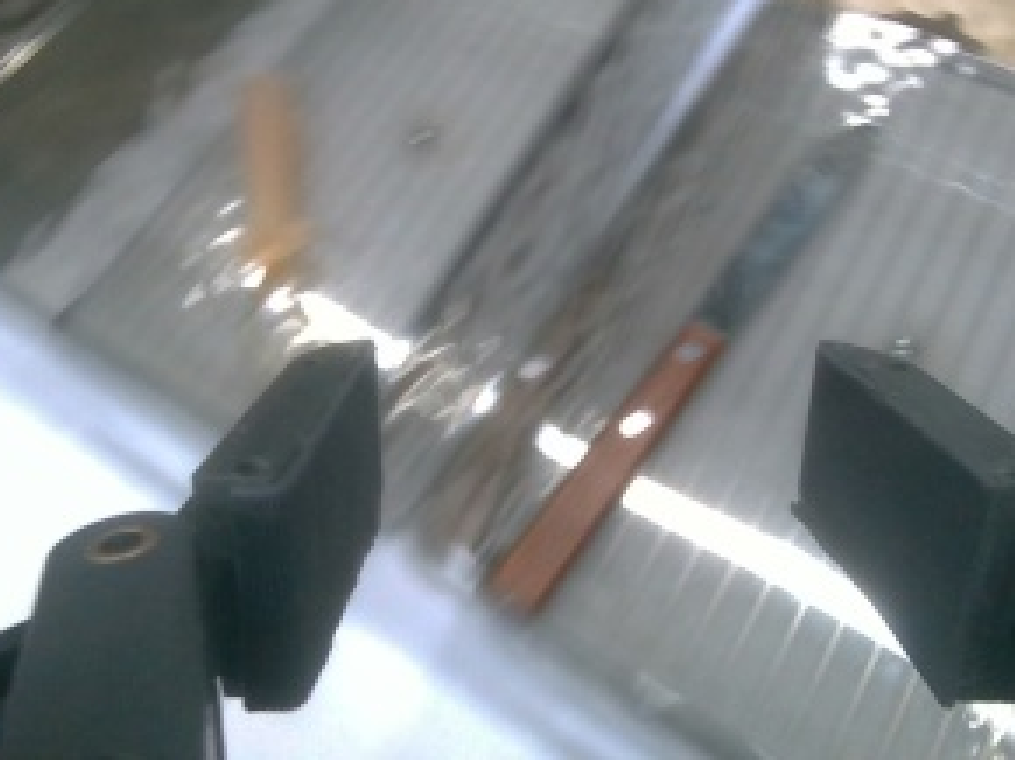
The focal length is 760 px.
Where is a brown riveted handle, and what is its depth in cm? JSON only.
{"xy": [533, 569], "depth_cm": 20.7}
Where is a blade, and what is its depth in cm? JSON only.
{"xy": [820, 183], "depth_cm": 25.9}
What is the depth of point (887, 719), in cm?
19.0
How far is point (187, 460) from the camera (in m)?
0.238
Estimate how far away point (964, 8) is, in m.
0.267
